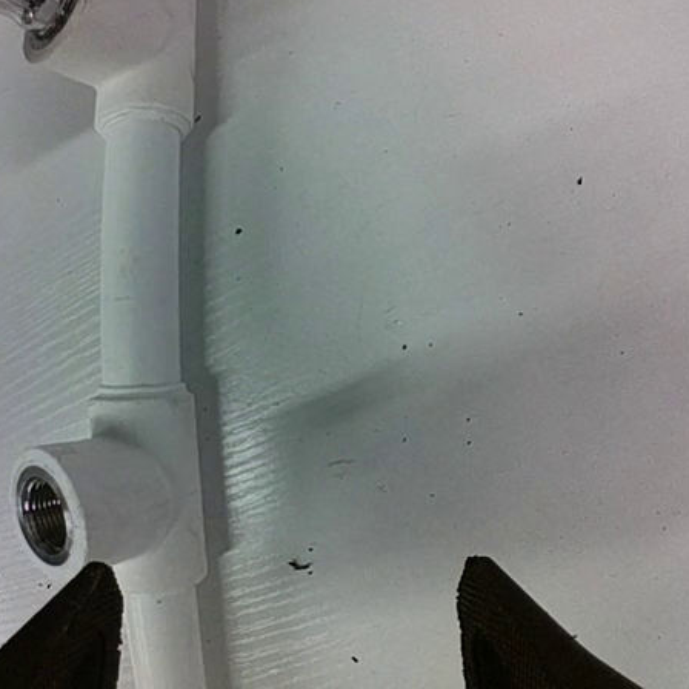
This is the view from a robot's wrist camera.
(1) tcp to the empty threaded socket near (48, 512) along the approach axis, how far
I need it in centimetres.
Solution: Roughly 2.7 cm.
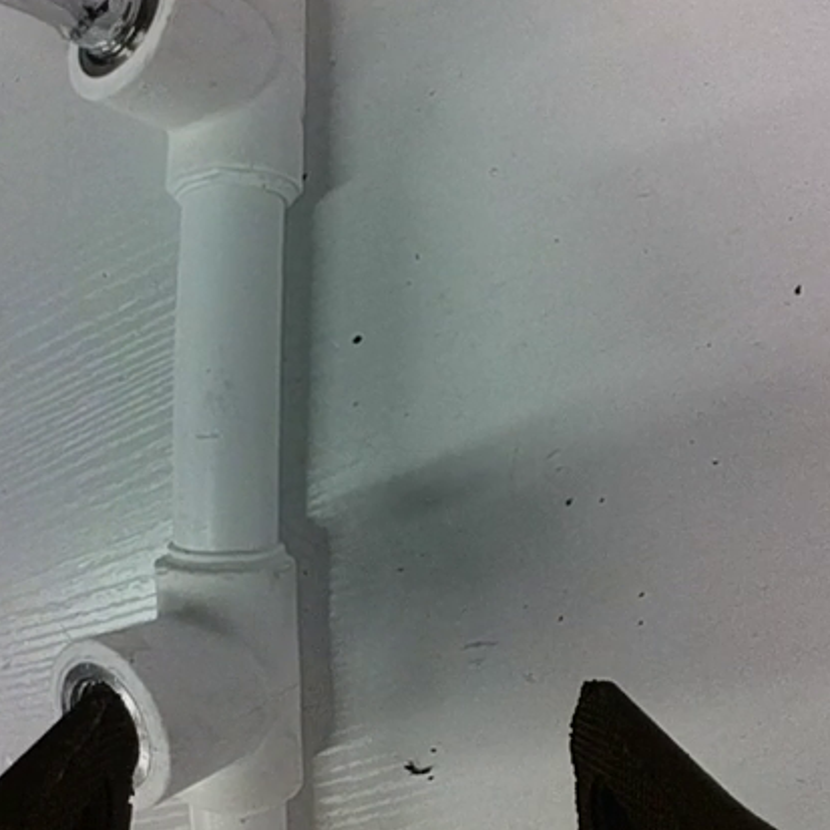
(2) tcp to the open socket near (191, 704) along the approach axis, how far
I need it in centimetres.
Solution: Roughly 2.0 cm.
